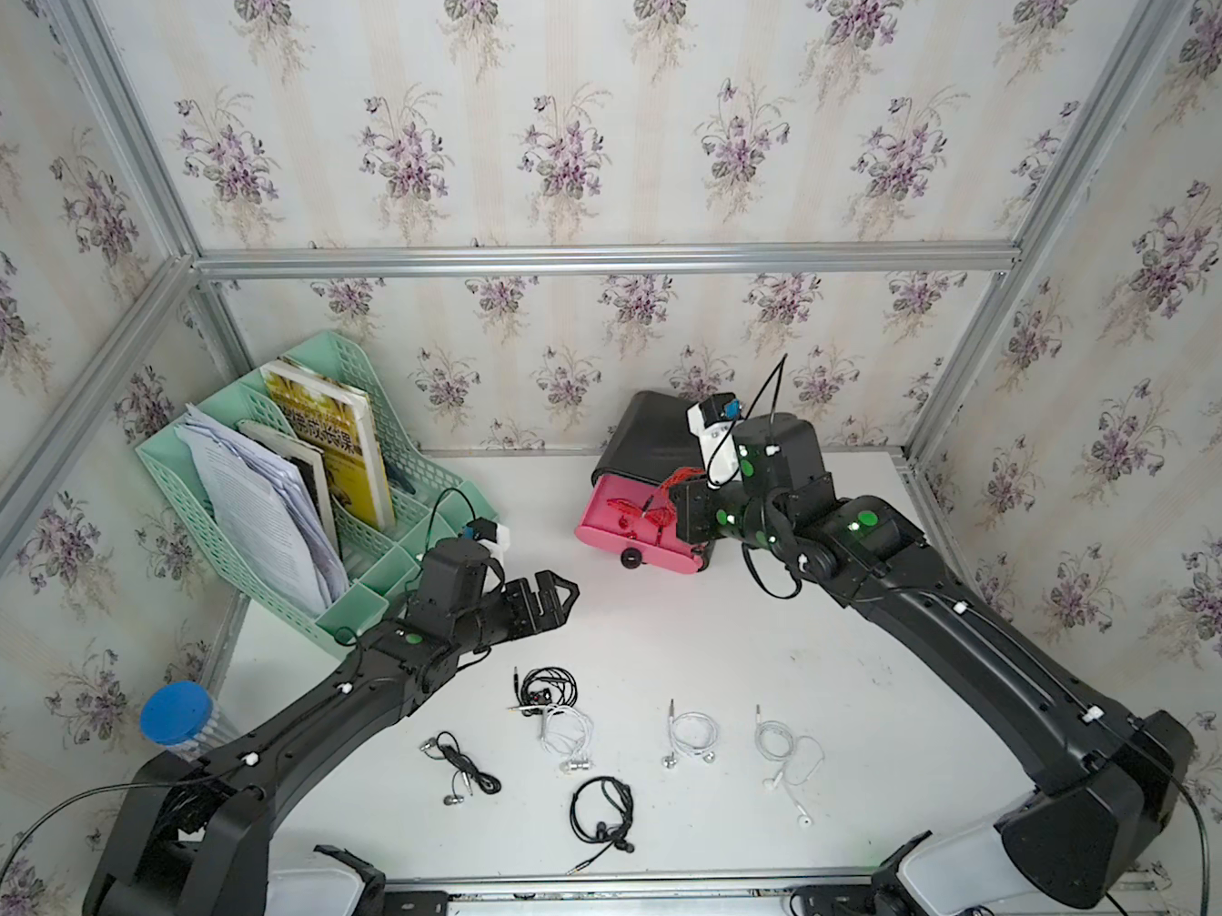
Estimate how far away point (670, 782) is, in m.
0.86
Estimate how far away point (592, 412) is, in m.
1.20
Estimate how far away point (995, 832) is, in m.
0.50
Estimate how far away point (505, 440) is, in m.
1.25
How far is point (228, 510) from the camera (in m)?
0.94
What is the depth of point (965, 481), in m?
1.13
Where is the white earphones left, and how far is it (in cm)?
(566, 732), 89.7 cm
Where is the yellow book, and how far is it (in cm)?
(336, 417), 93.3 cm
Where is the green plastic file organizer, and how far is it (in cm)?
(429, 518), 102.7 cm
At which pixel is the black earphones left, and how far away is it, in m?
(445, 745), 0.878 m
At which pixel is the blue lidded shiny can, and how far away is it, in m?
(172, 709), 0.716 m
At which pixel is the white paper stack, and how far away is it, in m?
(257, 495), 0.848 m
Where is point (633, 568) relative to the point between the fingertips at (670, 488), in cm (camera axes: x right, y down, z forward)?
-2.9, 10.4, 15.1
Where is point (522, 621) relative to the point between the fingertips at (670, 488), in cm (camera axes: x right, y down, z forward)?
-16.8, 15.0, -1.9
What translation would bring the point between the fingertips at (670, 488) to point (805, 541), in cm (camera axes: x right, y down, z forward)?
7.8, 5.2, -22.9
